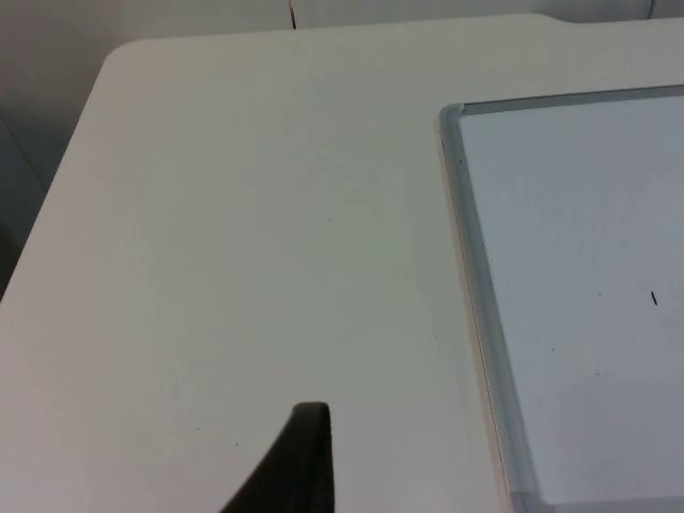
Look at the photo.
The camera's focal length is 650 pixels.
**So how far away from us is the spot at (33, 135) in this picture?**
83.2 cm

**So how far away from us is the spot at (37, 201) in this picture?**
91.6 cm

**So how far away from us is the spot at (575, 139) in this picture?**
57.8 cm

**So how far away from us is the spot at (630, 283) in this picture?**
47.1 cm

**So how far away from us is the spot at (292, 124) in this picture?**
62.5 cm

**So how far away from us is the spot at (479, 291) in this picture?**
47.8 cm

